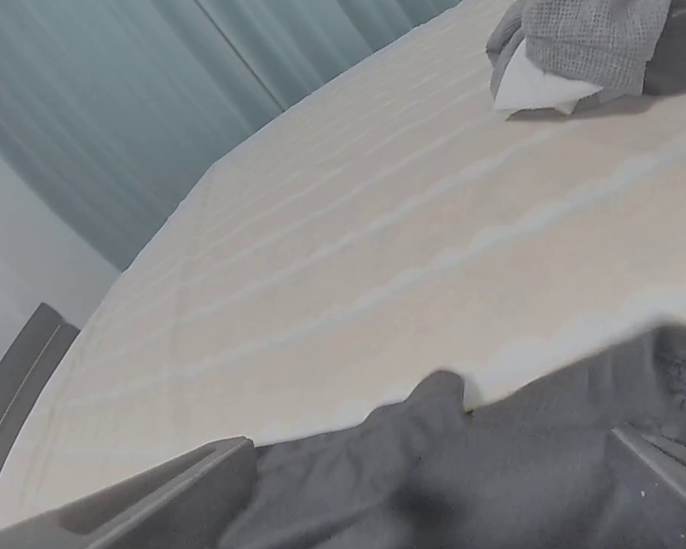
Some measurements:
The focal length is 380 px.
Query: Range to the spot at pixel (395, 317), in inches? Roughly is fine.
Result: approx. 8 in
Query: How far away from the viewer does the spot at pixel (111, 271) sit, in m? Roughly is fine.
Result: approx. 2.32 m
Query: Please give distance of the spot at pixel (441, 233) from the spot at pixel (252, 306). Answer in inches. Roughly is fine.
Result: approx. 7 in
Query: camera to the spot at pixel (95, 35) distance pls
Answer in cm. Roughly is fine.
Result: approx. 138 cm
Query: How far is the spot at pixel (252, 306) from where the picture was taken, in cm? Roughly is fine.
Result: approx. 34 cm
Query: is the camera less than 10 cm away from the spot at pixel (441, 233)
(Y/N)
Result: N
